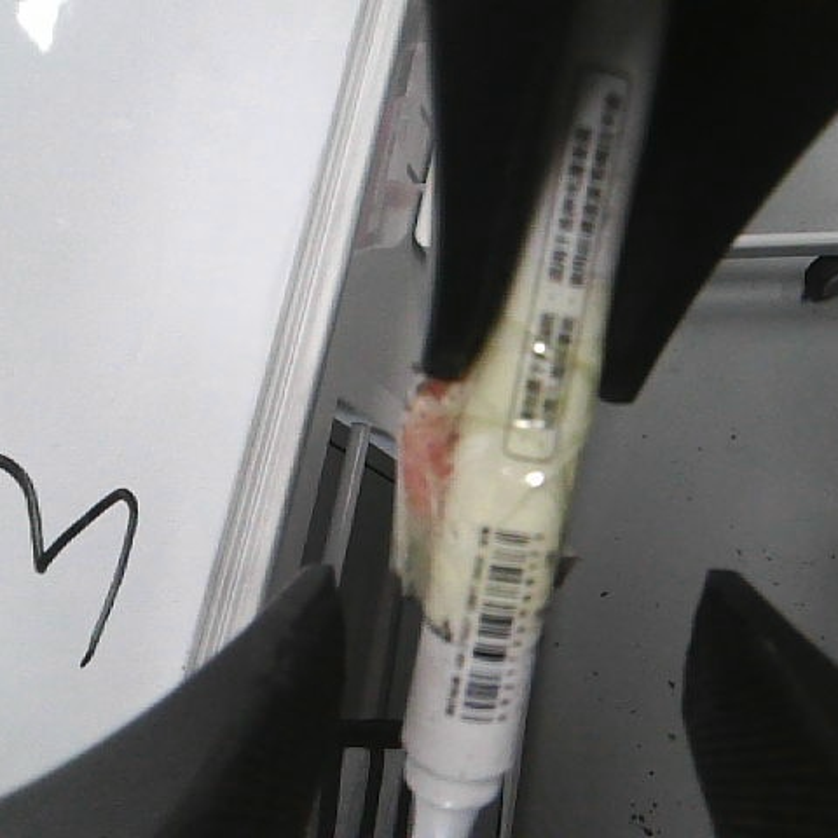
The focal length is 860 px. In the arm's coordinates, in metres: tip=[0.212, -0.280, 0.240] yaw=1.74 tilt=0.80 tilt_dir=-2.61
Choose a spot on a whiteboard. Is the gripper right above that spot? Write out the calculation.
Whiteboard: at (142, 140)
Spot straight below the gripper: (514, 628)
Error right in the image ≈ -0.155 m
Error up in the image ≈ 0.164 m
Image right, in the arm's axes = (cos(yaw), sin(yaw)) = (cos(1.74), sin(1.74)) = (-0.168, 0.986)
Image up, in the arm's axes = (-sin(yaw), cos(yaw)) = (-0.986, -0.168)
Move = error right × image right + error up × image up = -0.155 × (-0.168, 0.986) + 0.164 × (-0.986, -0.168) = (-0.136, -0.180) m
Goal = tip + move = (0.212, -0.280) + (-0.136, -0.180) = (0.076, -0.460) m
Distance to move = √((-0.136)² + (-0.180)²) = 0.226 m
Lined up (within 0.02 m)? 0.226 ≥ 0.02, so no
